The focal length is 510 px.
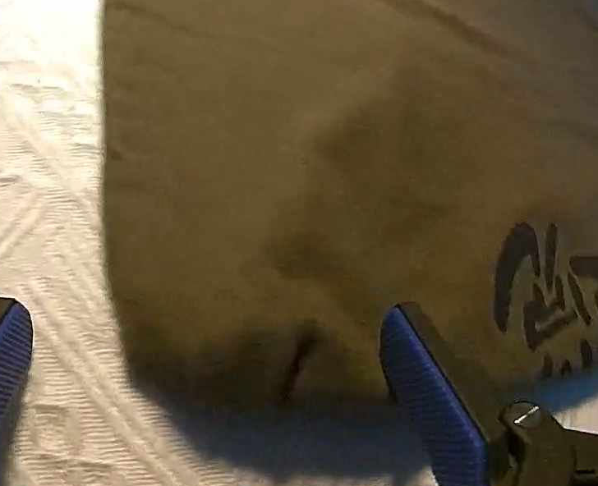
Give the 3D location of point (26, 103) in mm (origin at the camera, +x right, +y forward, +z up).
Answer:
(-89, 144, 45)

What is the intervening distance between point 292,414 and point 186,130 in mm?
89

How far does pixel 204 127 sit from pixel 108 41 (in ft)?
0.191

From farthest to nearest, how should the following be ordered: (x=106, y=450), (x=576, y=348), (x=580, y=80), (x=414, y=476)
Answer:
(x=580, y=80) > (x=576, y=348) > (x=414, y=476) > (x=106, y=450)

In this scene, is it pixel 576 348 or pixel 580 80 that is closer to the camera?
pixel 576 348

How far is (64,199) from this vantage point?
13.3 cm

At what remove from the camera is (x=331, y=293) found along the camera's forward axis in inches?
5.05

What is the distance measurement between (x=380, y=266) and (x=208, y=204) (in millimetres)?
51

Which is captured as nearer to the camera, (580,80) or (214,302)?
(214,302)

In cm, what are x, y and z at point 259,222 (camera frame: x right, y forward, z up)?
(-1.1, 13.4, 0.5)

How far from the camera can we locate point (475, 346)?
137 millimetres

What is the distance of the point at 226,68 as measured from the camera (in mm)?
167

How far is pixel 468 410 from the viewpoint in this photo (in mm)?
81

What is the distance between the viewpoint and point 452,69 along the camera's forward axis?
0.690 feet

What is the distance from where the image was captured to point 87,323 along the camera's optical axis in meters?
0.119

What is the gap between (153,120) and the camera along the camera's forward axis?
151mm

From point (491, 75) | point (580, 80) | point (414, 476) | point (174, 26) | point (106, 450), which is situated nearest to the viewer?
point (106, 450)

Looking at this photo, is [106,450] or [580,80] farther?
[580,80]

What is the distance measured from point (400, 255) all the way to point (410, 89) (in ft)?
0.254

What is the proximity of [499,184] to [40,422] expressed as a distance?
16.7cm

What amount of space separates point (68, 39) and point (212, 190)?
90mm

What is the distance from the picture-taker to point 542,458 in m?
0.069

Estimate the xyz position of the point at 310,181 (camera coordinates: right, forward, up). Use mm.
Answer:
(3, 144, 18)
